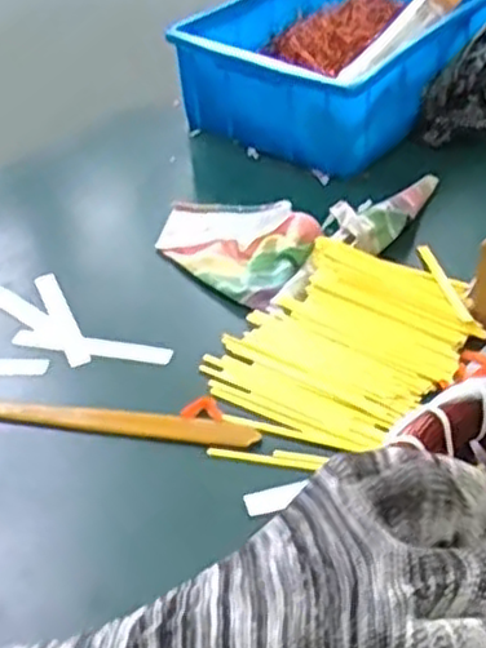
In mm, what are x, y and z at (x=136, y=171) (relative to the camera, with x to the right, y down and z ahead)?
(-95, -137, 791)

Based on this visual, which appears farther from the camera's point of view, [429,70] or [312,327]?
[429,70]

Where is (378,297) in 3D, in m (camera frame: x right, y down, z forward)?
(0.092, -0.018, 0.578)

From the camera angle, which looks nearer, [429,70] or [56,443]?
[56,443]

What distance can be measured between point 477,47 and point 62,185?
0.38 m

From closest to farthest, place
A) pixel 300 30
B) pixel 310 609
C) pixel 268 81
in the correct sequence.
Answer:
pixel 310 609
pixel 268 81
pixel 300 30

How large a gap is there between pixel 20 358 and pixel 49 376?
28 mm

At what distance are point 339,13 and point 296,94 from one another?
0.529 feet

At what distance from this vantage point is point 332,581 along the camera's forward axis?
19.1cm

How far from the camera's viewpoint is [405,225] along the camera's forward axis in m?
0.63

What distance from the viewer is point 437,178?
2.306ft

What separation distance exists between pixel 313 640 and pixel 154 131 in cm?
66.8

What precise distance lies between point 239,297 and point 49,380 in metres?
0.14

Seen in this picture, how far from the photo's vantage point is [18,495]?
0.47 metres

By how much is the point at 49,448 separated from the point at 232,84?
38.2 cm

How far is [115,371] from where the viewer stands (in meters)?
0.55

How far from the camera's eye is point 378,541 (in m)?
0.20

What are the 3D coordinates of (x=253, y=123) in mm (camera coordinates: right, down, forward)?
(10, -169, 743)

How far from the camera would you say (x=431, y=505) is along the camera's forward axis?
200 mm

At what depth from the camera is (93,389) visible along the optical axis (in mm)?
546

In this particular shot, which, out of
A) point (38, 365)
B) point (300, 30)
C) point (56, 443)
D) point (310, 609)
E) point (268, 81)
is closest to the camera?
point (310, 609)

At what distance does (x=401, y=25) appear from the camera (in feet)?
2.47

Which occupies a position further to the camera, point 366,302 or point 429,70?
point 429,70
